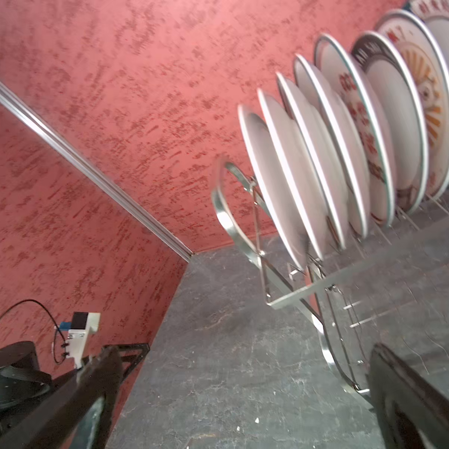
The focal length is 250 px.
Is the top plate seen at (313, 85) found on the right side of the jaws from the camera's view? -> Yes
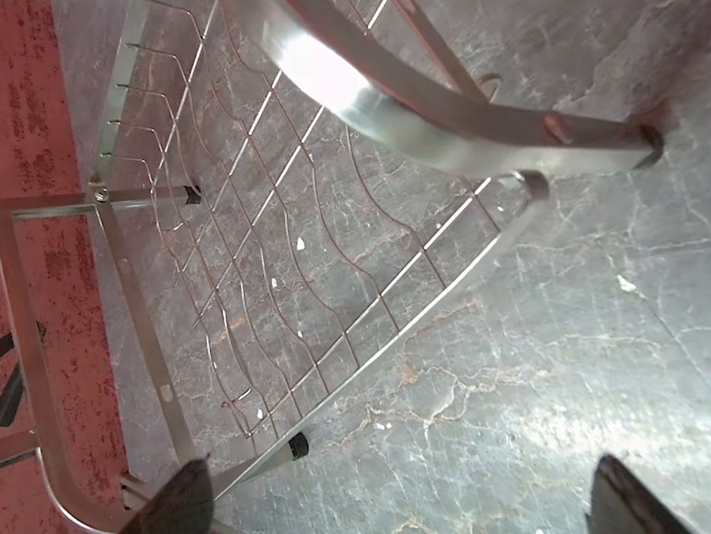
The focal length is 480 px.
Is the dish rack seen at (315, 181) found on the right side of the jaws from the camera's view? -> No
